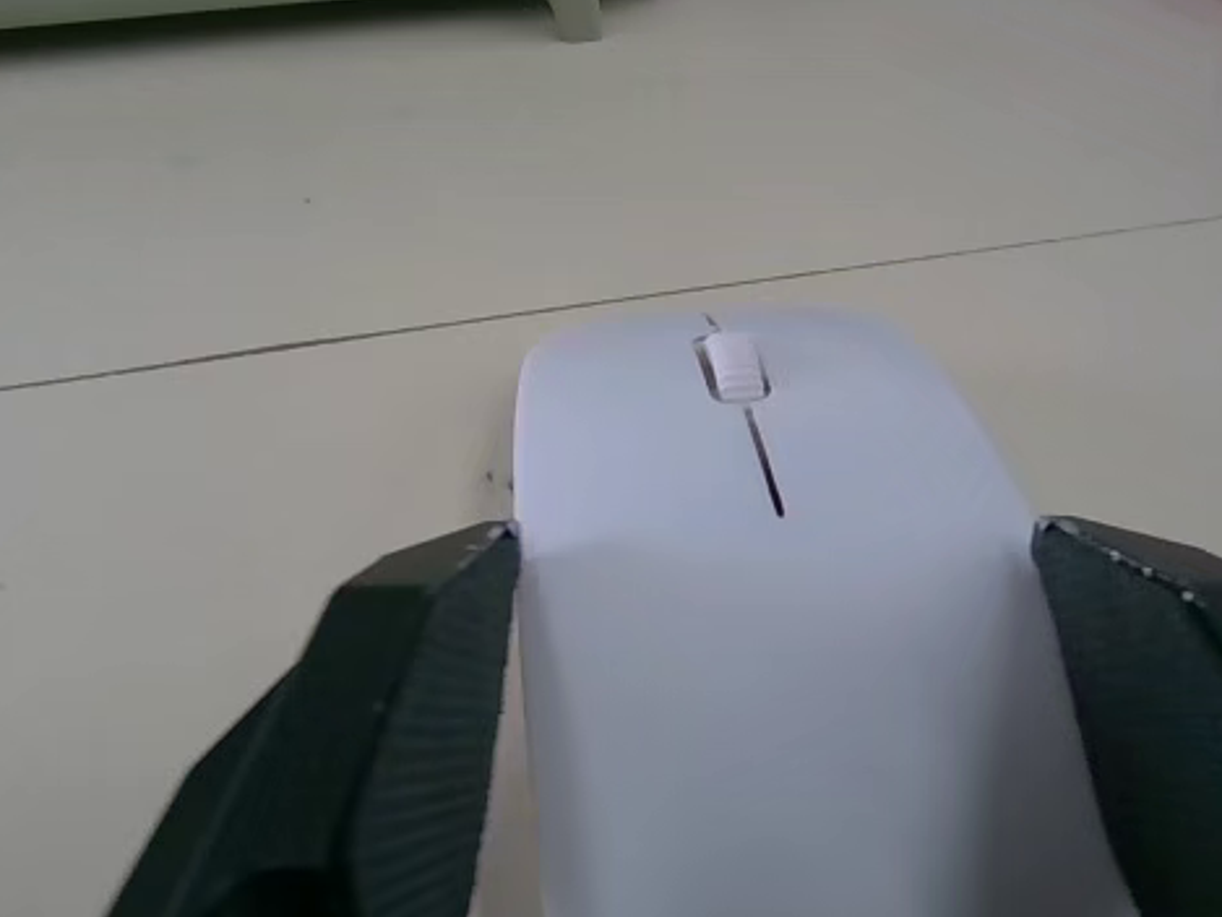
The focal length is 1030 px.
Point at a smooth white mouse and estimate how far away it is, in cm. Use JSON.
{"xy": [829, 879], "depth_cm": 7.8}
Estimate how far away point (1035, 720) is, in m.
0.087
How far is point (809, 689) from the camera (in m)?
0.088
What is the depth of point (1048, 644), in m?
0.092
